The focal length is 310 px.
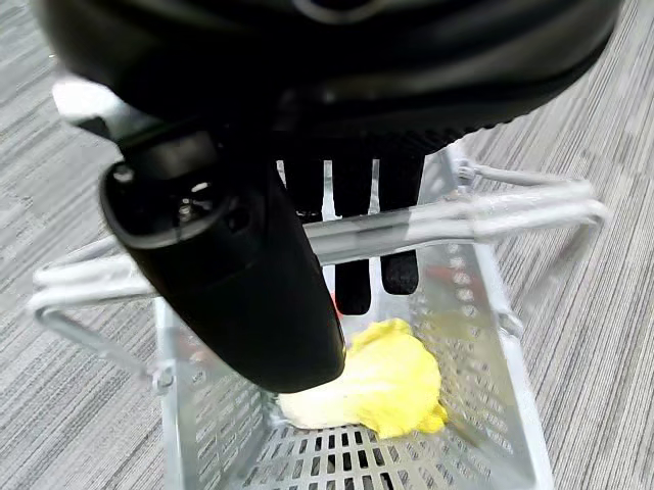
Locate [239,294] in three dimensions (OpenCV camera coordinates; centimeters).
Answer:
(-1.8, 0.8, 6.3)

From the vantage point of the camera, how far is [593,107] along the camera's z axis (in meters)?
0.841

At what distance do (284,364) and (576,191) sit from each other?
5.30 inches

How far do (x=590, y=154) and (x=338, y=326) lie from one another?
0.981m

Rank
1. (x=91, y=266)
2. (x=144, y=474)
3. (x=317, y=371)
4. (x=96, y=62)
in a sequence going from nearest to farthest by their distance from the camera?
1. (x=96, y=62)
2. (x=317, y=371)
3. (x=91, y=266)
4. (x=144, y=474)

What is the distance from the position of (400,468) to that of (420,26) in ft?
1.018

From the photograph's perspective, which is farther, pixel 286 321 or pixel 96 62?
pixel 286 321

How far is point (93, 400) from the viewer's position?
582 mm

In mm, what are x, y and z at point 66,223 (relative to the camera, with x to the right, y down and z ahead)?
(-639, -80, 762)

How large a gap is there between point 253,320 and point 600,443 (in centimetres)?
70.6

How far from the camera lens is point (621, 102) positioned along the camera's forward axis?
0.842 m

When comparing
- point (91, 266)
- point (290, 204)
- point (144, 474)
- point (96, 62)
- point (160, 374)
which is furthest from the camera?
point (144, 474)

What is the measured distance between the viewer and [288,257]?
2.63 inches

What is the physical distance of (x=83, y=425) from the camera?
22.23 inches

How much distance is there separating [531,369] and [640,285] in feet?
0.981

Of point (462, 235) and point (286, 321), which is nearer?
point (286, 321)

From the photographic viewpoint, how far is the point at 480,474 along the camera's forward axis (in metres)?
0.240

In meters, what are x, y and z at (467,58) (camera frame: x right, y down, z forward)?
(0.021, -0.029, 0.045)

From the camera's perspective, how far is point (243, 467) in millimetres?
277

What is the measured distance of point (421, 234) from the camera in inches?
3.97

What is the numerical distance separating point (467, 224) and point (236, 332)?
7.7 cm

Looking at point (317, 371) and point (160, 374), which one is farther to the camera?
point (160, 374)

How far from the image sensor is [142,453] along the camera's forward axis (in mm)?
539
